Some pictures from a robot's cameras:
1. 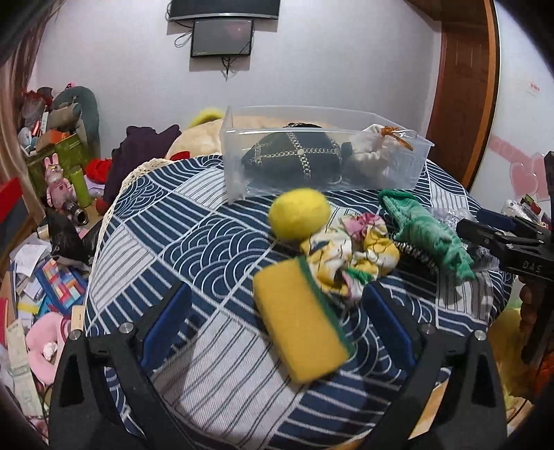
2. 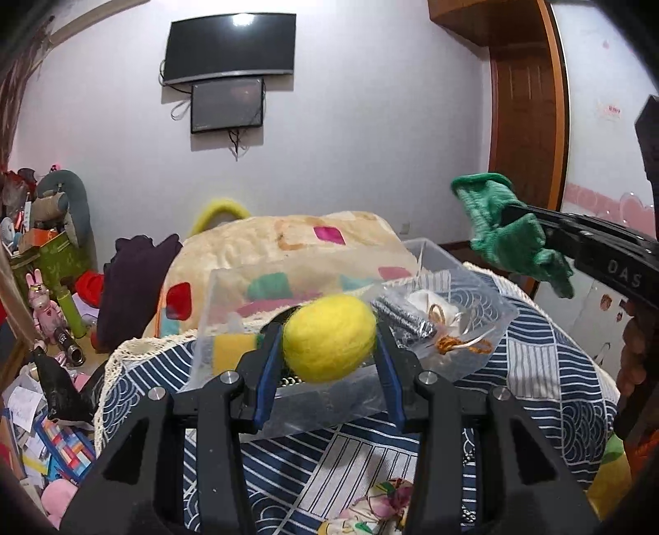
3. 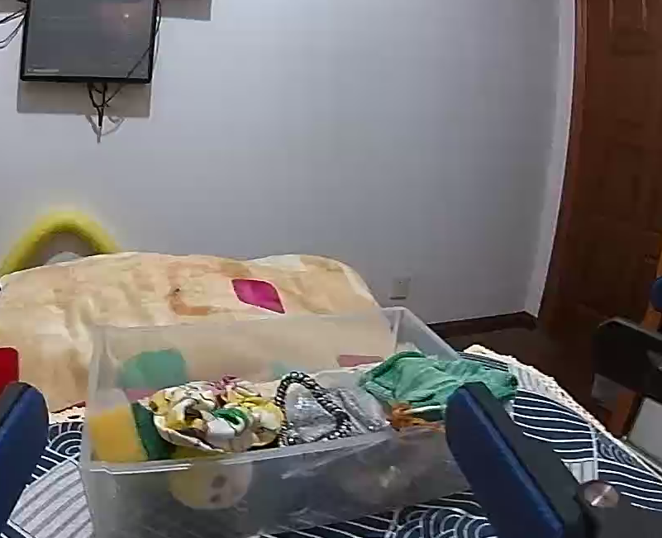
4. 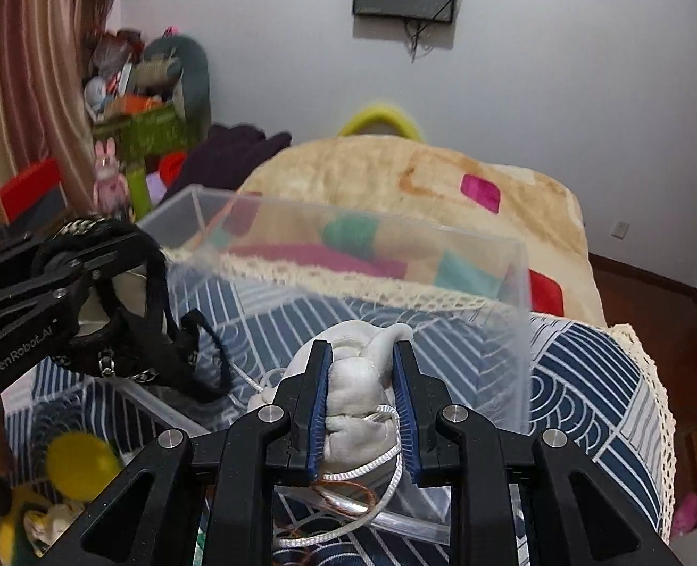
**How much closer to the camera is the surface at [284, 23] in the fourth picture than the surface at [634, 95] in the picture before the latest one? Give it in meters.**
0.756 metres

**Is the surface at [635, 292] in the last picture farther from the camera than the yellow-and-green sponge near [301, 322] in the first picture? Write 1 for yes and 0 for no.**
1

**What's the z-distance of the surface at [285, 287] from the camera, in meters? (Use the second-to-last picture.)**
0.932 metres

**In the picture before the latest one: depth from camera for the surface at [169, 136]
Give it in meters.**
1.496 metres

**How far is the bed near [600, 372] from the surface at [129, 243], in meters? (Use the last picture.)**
0.289 metres

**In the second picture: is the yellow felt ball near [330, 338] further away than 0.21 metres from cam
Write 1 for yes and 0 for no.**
0

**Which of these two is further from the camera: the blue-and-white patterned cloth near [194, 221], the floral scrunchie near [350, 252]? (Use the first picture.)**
The blue-and-white patterned cloth

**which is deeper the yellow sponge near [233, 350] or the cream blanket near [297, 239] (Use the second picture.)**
The cream blanket

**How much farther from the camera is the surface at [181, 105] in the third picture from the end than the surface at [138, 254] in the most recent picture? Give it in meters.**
0.850 metres

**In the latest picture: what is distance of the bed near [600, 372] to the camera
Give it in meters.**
0.160 metres

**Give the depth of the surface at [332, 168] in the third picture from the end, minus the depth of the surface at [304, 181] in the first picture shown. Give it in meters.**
1.273 metres

